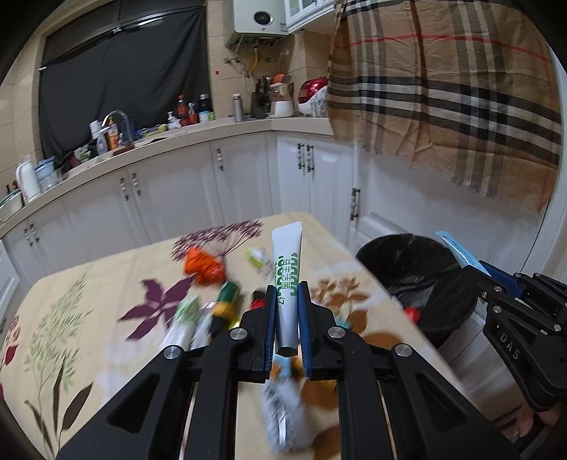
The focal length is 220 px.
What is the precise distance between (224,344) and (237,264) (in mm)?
243

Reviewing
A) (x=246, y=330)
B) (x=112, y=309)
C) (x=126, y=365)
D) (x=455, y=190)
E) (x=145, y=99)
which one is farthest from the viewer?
(x=145, y=99)

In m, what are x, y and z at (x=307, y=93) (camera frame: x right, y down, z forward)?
(0.107, -0.755, 0.952)

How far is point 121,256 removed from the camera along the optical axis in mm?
340

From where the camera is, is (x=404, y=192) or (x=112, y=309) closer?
(x=112, y=309)

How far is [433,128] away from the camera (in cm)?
32.8

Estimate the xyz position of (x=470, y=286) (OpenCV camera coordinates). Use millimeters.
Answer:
(156, 42, 132)

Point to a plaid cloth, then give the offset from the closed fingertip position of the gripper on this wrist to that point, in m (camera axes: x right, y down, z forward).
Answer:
[443,88], offset (0.302, -0.321, 0.129)

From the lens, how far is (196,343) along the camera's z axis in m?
0.18

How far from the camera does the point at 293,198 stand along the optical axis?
1.11 m

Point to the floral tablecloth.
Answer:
(89, 301)

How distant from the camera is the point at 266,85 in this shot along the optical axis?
118.3 cm

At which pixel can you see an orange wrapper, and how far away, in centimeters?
(204, 265), 26.2 centimeters

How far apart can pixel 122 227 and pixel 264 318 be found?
115.4 centimetres

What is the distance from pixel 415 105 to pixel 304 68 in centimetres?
112.6

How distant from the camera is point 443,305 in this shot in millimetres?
359

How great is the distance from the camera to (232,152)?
1.01 m

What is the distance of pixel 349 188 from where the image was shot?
28.17 inches

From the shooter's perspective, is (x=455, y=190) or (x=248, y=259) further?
(x=455, y=190)

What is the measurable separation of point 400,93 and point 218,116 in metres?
1.35
